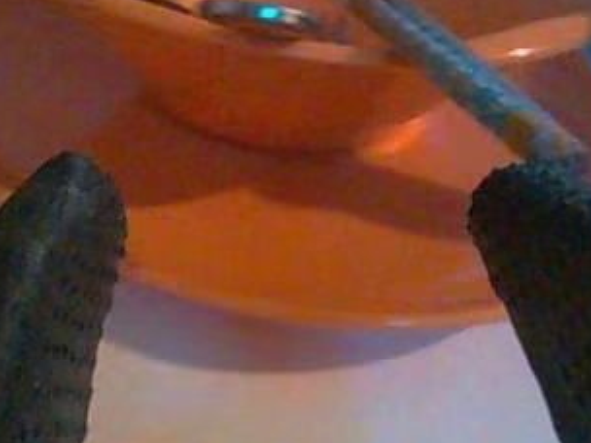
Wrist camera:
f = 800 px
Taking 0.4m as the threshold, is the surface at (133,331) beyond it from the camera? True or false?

false

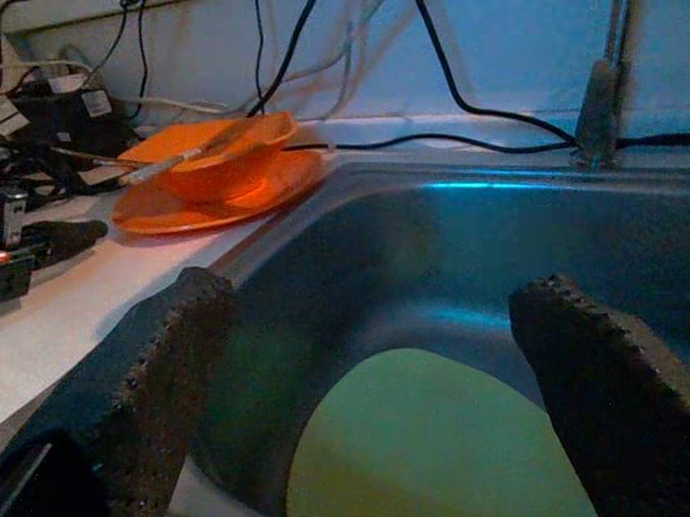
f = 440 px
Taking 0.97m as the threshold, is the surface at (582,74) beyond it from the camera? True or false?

false

